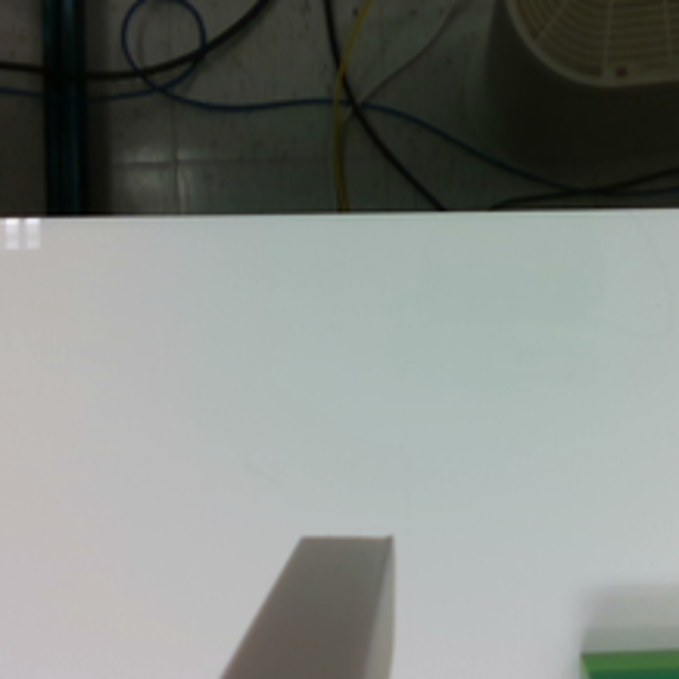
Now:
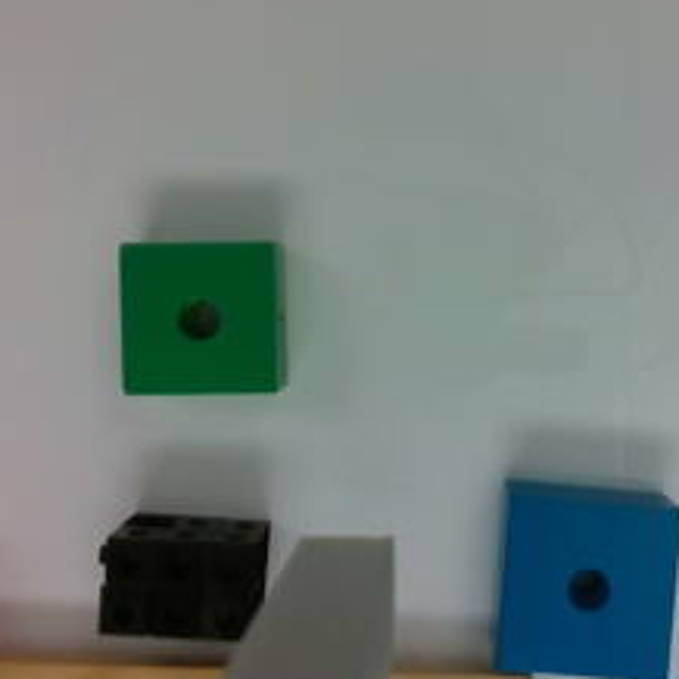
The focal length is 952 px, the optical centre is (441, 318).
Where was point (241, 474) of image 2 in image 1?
out of view
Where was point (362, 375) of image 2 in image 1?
out of view
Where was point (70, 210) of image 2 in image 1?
[510, 619]
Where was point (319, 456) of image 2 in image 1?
out of view
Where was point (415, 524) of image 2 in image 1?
out of view
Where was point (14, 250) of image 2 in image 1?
[457, 660]
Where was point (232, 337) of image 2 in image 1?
out of view
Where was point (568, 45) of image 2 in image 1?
out of view
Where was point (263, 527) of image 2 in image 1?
out of view
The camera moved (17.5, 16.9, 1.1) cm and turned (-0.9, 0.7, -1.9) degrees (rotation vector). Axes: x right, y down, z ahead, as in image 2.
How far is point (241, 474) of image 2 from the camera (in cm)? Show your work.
In image 1: out of view, so can't triangulate
Depth by eye ≈ 40.8 cm
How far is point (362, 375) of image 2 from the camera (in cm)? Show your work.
In image 1: out of view, so can't triangulate
Depth by eye ≈ 40.7 cm
